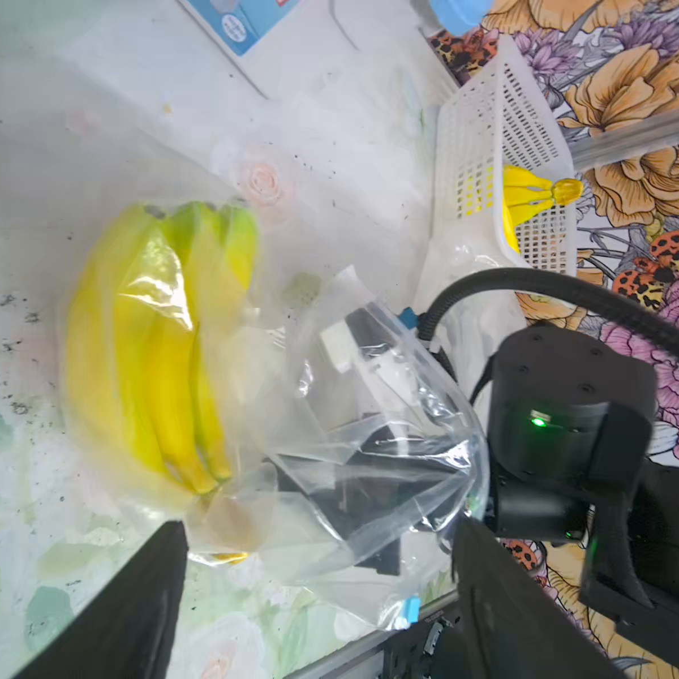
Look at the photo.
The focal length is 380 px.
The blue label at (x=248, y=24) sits 306 mm from the gripper's fingertips.
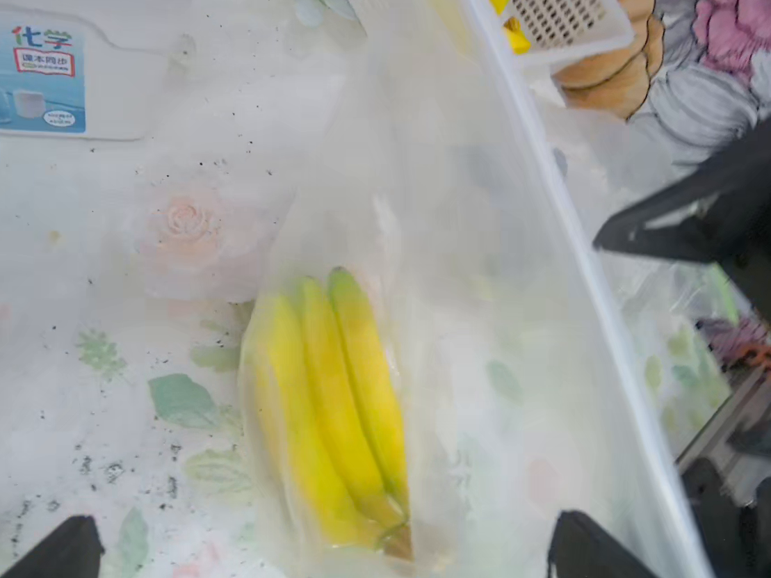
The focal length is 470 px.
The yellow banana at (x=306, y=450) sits 221 mm from the gripper's fingertips.
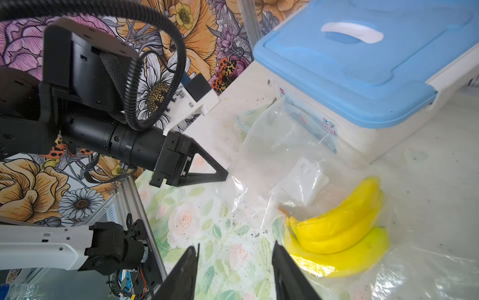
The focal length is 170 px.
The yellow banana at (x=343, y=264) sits 241 mm from the gripper's fingertips.
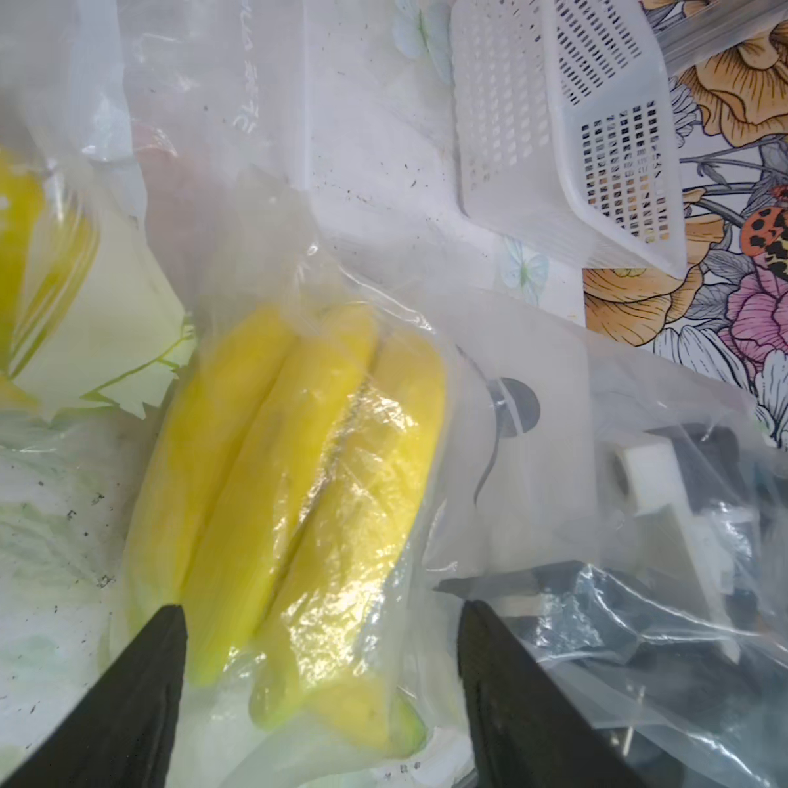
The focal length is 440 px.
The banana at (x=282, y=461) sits 67 mm from the gripper's fingertips.
